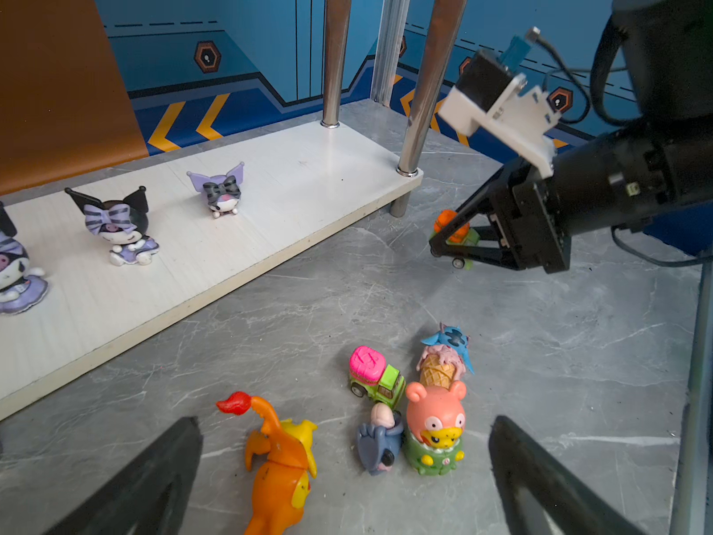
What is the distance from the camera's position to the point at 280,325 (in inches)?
11.92

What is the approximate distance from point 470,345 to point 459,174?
1.131 ft

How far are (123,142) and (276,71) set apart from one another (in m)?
0.307

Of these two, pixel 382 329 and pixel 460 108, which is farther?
pixel 382 329

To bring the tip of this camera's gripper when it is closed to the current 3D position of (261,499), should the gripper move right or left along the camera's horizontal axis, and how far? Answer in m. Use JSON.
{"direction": "left", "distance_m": 0.055}

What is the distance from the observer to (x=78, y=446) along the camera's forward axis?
0.702 ft

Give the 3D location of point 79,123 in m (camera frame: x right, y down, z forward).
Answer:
(-0.398, -0.194, 0.412)

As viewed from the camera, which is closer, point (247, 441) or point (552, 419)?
point (247, 441)

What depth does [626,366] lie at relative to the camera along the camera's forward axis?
0.333m

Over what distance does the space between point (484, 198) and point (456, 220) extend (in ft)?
0.107

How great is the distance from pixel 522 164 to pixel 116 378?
36.5cm

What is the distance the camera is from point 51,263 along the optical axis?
0.770 feet

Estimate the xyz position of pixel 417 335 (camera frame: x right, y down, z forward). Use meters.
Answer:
(0.063, 0.066, 0.319)

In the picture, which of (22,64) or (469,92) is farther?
(22,64)

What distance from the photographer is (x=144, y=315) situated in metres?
0.218

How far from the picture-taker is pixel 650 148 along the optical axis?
0.179m

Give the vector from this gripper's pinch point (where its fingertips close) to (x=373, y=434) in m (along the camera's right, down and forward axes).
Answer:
(0.017, 0.065, 0.127)

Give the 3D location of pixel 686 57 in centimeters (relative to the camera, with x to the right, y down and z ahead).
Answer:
(14.9, -8.9, 14.0)

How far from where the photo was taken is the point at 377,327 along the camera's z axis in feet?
1.042

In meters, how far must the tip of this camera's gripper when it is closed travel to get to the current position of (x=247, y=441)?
0.171

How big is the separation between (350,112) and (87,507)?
0.736 metres

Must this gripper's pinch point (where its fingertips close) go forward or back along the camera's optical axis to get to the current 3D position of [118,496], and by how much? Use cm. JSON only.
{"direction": "back", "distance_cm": 3.3}

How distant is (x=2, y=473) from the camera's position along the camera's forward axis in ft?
0.649

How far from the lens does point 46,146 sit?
15.73 inches

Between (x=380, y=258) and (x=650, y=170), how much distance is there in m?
0.252

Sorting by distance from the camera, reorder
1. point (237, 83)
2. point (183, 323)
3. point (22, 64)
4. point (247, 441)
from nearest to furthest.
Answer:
point (247, 441)
point (183, 323)
point (22, 64)
point (237, 83)

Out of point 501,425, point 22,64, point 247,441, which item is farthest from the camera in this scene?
point 22,64
